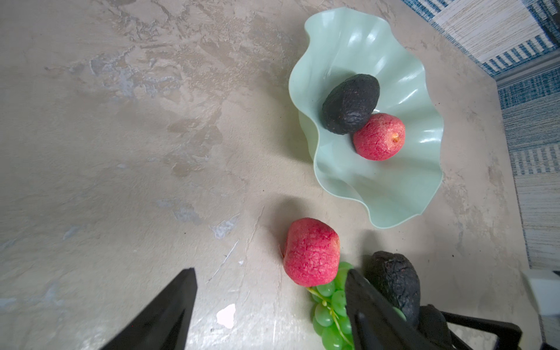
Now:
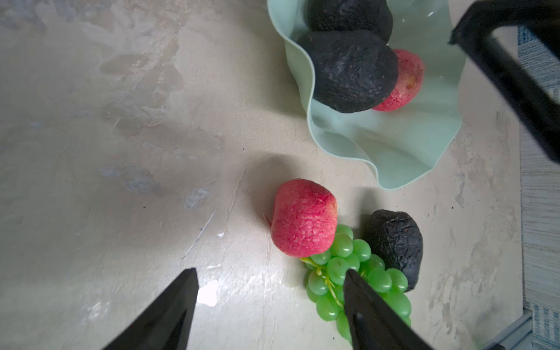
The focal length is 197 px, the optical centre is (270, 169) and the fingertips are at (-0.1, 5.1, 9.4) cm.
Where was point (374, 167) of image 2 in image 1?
[367, 207]
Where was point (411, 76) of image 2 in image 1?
[395, 133]
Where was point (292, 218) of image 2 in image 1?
[303, 250]
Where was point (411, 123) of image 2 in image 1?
[401, 175]
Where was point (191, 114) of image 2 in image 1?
[226, 162]
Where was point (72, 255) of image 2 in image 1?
[129, 268]
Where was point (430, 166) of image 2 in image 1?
[418, 212]
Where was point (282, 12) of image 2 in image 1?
[298, 88]
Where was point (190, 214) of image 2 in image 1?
[218, 242]
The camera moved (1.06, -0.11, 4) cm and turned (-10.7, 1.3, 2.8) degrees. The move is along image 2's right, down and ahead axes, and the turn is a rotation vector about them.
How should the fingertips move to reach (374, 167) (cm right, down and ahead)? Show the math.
In image 1: (367, 207)
Lens distortion: small, but non-square pixels can throw off triangulation
Depth by eye ≈ 13.6 cm
Right of the camera = (x - centre x) * depth / focal length = (374 - 270) * 13.6 / 197 = 7.2 cm
Down from the camera = (y - centre y) * depth / focal length = (167 - 169) * 13.6 / 197 = -0.1 cm
Offset = (right, down, depth) - fingertips = (7.2, -0.1, 13.6) - (-0.1, 5.1, 9.4) = (7.3, -5.2, 4.2) cm
Would the fingertips close on that exact spot? no
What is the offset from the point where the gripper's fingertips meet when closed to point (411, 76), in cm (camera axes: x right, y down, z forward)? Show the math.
In image 1: (395, 133)
Lens distortion: small, but non-square pixels can throw off triangulation
Depth by eye ≈ 18.7 cm
Right of the camera ≈ 13.6 cm
Down from the camera ≈ -8.3 cm
Offset = (right, down, depth) - fingertips = (13.6, -8.3, 18.7) - (-0.1, 5.1, 9.4) = (13.7, -13.4, 9.3) cm
Would the fingertips close on that exact spot? no
